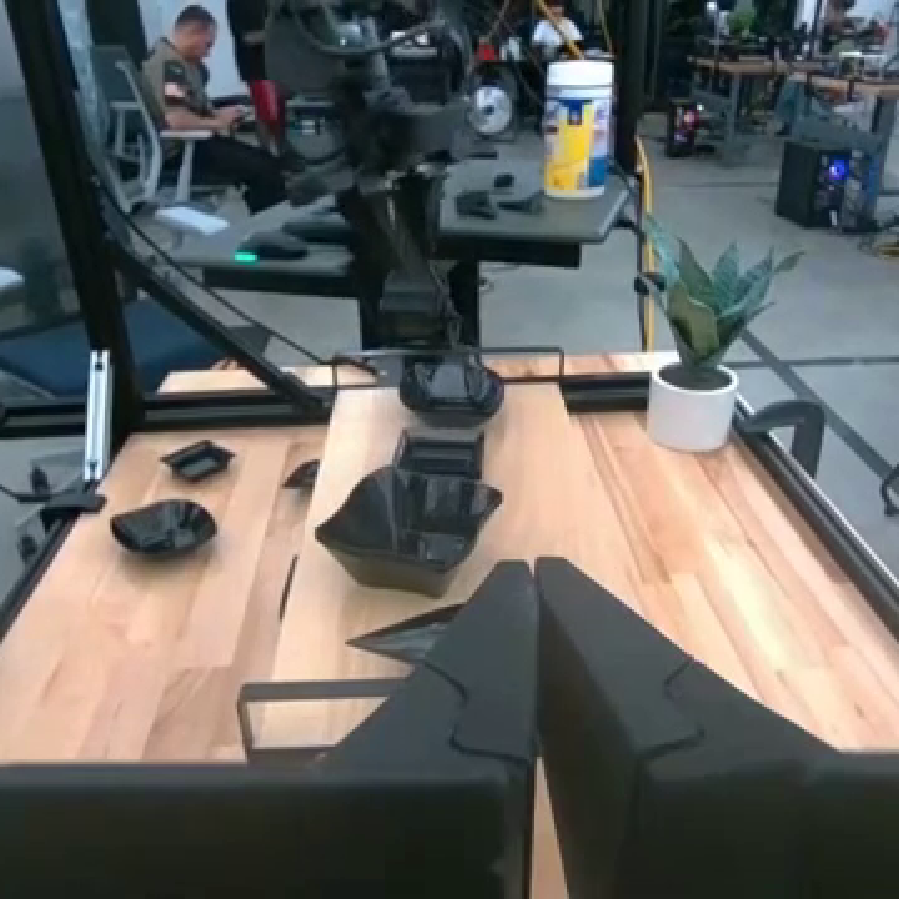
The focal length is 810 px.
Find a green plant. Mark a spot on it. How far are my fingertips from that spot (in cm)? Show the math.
Where the fingertips would meet: pixel (537, 594), depth ≈ 10.9 cm
Green plant: pixel (710, 303), depth ≈ 82.5 cm
Ahead = object depth - fingertip depth = 82.5 - 10.9 = 71.6 cm
Right of the fingertips ≈ 24.7 cm
Down from the fingertips ≈ -17.5 cm
Distance = sqrt(ahead^2 + right^2 + down^2) = sqrt(71.6^2 + 24.7^2 + (-17.5)^2) = 77.7 cm
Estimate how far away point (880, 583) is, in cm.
68.2
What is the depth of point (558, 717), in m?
0.086
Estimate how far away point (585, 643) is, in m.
0.080
